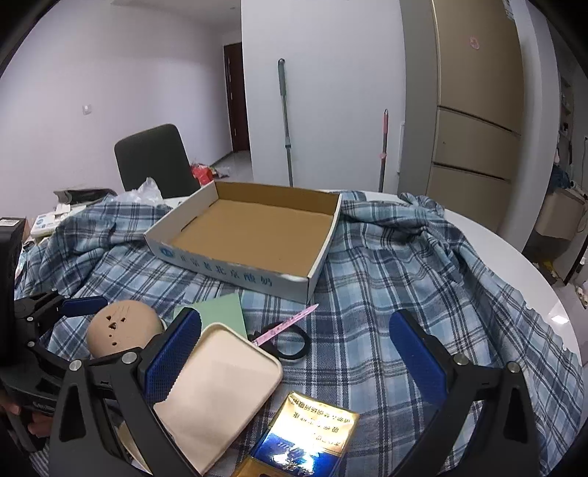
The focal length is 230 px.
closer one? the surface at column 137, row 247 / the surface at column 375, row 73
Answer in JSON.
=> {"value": "surface at column 137, row 247"}
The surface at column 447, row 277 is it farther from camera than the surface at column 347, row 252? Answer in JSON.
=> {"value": false}
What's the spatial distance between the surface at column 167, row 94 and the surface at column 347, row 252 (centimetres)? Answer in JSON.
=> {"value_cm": 281.8}
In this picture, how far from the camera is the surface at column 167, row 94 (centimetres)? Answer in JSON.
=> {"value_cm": 188.2}
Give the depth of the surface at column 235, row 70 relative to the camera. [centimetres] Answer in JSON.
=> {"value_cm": 296.4}
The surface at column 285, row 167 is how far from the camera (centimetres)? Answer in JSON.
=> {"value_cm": 137.6}
